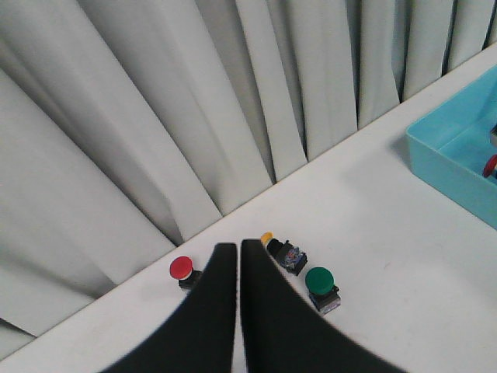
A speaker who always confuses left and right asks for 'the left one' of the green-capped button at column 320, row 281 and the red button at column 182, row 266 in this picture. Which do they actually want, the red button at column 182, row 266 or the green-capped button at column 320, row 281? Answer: the green-capped button
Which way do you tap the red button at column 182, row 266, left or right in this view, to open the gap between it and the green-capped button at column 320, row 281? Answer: left
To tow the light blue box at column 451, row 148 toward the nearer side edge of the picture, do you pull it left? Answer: no
